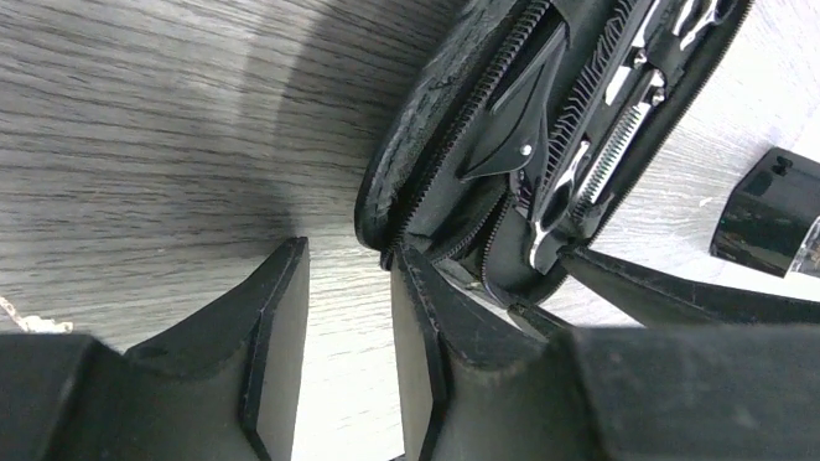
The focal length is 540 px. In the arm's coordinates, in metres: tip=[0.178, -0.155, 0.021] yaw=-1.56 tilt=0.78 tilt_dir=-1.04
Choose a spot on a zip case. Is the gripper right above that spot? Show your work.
Zip case: at (570, 68)
Spot straight below the gripper: (321, 233)
Offset right in the image: about 0.101 m
Offset up in the image: about 0.033 m
Image right, in the arm's axes = (cos(yaw), sin(yaw)) = (cos(-1.56), sin(-1.56)) = (0.011, -1.000)
Image up, in the arm's axes = (-sin(yaw), cos(yaw)) = (1.000, 0.011)
Move = offset right * image right + offset up * image up = 0.101 * (0.011, -1.000) + 0.033 * (1.000, 0.011) = (0.034, -0.101) m
New position = tip + move = (0.178, -0.155) + (0.034, -0.101) = (0.212, -0.256) m
Length of the move = sqrt(0.034^2 + (-0.101)^2) = 0.107 m
Lined up (within 0.02 m)? 0.107 >= 0.02, so no
